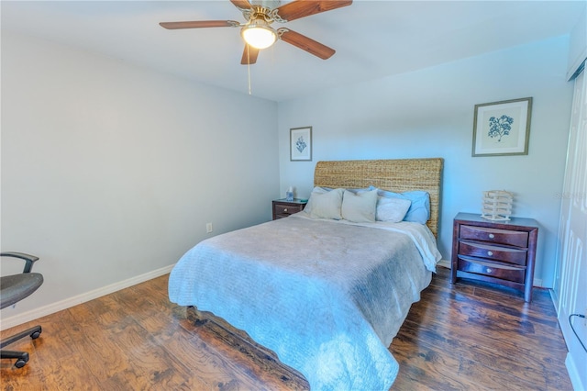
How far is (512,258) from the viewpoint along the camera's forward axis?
2348mm

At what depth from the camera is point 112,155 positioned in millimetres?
2598

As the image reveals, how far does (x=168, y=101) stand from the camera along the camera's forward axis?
9.81 ft

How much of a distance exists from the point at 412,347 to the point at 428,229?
4.88 feet

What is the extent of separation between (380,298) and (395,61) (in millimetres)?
2448

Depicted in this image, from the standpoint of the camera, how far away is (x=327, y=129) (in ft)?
12.7

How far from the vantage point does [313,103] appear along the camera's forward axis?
156 inches

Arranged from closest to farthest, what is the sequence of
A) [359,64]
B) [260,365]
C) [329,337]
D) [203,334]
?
[329,337] < [260,365] < [203,334] < [359,64]

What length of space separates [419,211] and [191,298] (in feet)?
8.09

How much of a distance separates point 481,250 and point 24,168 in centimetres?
415

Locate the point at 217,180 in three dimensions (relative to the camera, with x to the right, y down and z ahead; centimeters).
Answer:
(-106, -21, 357)

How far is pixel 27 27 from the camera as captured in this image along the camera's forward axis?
1974mm

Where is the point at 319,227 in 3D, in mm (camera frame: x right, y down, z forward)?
(277, 335, 2695)

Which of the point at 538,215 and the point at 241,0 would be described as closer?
the point at 241,0

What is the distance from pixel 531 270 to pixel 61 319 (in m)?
4.14

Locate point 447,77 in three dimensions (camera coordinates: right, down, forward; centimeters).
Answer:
(172, -132, 284)

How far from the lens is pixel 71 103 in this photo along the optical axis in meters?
2.32

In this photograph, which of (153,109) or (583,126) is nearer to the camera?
(583,126)

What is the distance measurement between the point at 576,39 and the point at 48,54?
433 cm

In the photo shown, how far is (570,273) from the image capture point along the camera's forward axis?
1866mm

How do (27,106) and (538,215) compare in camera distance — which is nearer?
(27,106)

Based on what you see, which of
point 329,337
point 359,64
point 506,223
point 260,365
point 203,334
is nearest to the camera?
point 329,337

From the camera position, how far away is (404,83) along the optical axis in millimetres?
3111
